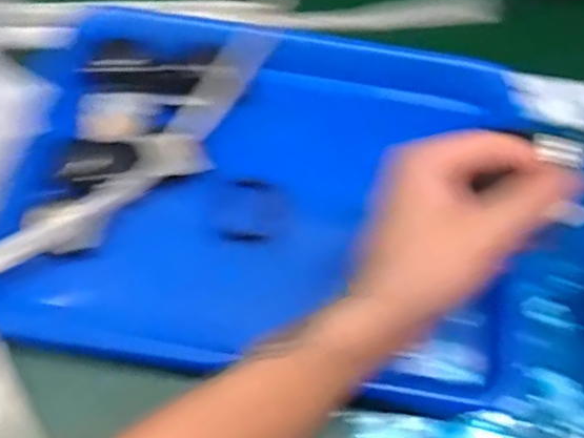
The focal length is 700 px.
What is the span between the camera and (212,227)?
0.458 meters

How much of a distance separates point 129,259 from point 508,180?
239mm

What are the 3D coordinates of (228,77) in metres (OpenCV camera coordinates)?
(-0.043, -0.098, 0.481)

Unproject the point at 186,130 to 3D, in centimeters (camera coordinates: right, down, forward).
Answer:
(-7.1, -6.0, 47.4)

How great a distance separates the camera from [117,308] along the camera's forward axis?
0.435 meters

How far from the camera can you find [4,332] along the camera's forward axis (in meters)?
0.404

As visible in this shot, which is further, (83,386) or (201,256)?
(201,256)

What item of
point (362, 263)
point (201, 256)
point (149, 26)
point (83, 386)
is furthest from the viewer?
point (149, 26)

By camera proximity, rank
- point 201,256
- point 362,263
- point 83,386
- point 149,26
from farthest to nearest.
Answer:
1. point 149,26
2. point 201,256
3. point 83,386
4. point 362,263

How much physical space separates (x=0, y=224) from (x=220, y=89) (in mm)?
168

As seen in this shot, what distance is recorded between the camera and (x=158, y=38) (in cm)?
50.2

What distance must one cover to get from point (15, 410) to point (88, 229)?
11.7 cm

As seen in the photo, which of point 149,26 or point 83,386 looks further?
point 149,26

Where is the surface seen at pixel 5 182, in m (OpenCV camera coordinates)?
(-0.174, -0.022, 0.421)

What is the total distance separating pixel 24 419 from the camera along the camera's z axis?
1.283 ft

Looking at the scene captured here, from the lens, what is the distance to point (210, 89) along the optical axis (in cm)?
47.8

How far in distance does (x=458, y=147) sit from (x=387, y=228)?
5.4 cm

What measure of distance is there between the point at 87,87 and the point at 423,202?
0.263 m

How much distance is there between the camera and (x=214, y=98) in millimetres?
479

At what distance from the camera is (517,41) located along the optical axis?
75.6 centimetres

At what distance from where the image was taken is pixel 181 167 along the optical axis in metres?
0.464

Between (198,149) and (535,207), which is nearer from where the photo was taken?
(535,207)

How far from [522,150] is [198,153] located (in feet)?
0.725
